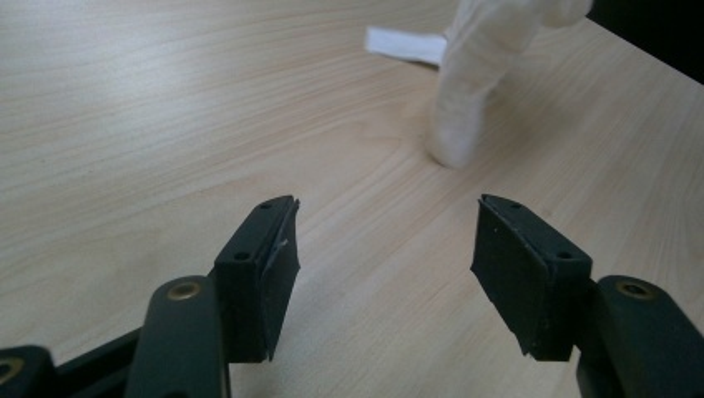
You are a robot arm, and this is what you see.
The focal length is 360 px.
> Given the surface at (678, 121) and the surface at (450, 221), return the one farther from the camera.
surface at (678, 121)
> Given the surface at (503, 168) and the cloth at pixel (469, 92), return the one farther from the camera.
surface at (503, 168)
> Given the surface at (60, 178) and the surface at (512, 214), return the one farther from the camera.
surface at (60, 178)
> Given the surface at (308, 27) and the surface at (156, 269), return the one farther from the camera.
surface at (308, 27)
